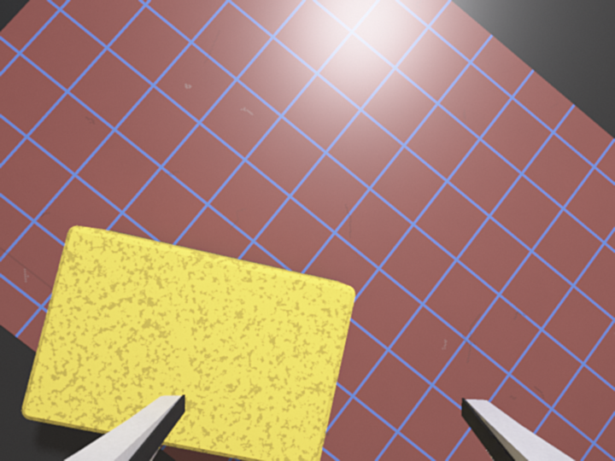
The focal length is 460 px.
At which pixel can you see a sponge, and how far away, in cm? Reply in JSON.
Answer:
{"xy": [190, 343], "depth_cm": 16.3}

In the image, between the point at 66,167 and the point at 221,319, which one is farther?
the point at 66,167

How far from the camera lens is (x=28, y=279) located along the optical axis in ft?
0.634

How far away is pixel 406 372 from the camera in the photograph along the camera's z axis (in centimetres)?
20.6

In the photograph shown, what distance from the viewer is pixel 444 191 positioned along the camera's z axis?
211mm

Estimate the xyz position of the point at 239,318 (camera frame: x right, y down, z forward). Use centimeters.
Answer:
(-2.4, 3.1, 16.5)

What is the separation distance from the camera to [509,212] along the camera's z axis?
0.213 metres

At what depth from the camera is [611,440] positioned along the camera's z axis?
0.697ft

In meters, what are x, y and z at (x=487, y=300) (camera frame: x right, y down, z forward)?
(0.082, 0.032, 0.210)

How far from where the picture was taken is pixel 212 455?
196 mm

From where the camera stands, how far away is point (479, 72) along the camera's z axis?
0.707ft

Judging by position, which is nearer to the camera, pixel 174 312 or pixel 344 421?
pixel 174 312

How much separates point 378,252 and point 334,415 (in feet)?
0.243

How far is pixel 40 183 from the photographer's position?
0.196m

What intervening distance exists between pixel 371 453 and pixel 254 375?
76 mm

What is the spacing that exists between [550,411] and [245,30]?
22.1 centimetres

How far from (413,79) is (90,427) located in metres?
0.192
